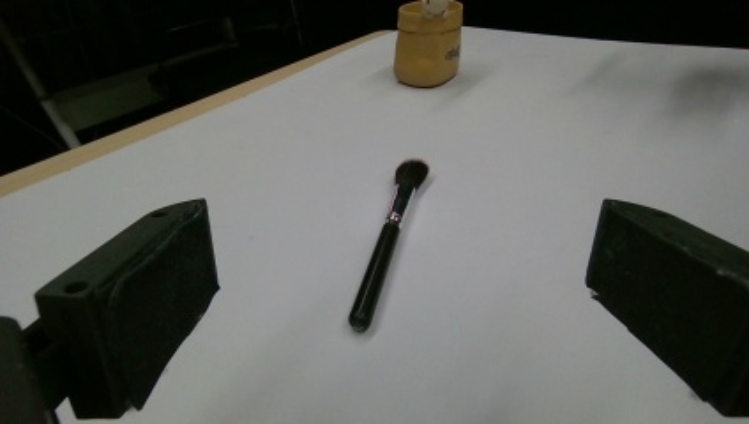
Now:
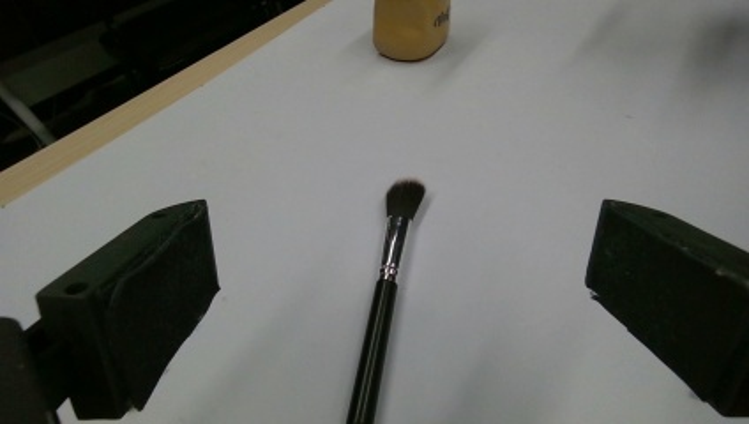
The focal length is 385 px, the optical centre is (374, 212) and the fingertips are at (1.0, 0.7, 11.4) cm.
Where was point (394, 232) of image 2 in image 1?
[400, 194]
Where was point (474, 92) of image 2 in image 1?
[478, 110]
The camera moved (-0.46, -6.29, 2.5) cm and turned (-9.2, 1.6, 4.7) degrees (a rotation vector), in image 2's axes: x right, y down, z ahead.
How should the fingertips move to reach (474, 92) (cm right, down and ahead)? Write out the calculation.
Same point in image 1: (478, 110)
Lens distortion: small
Without the rotation = (478, 110) rotated by (9.2, -1.6, -4.7) degrees = (461, 33)
Parallax in y = 33 - 92 = -59 px
Pixels from centre = 33 - 212 = -179 px
Depth = (focal length · move down - pixels from centre · move ahead) / parallax = (385 · (-6.29) - (-179) · 2.5) / (-59) = (-2421.65 - (-447.5)) / (-59) = -1974.15 / (-59) = 33.5 cm
Right of the camera = (x - centre x) · depth / focal length = (474 - 374) · 33.5 / 385 = 8.7 cm
Down from the camera = (y - centre y) · depth / focal length = (92 - 212) · 33.5 / 385 = -10.4 cm
From the fingertips = (right, down, depth) - fingertips = (8.7, -10.4, 33.5) - (1.0, 0.7, 11.4) = (7.7, -11.1, 22.1) cm
Between the fingers? no
